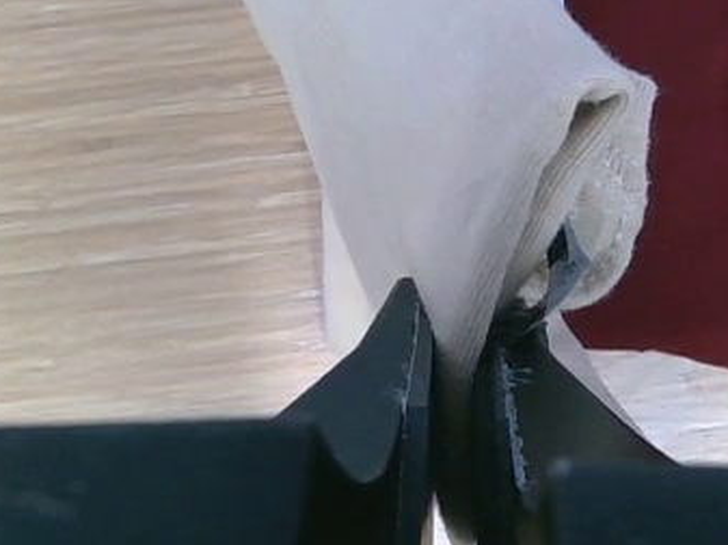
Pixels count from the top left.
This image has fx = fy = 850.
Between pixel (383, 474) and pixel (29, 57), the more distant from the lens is pixel (29, 57).
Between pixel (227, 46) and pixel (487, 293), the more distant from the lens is pixel (227, 46).
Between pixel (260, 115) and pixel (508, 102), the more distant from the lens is pixel (260, 115).
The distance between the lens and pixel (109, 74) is 39.0 cm.
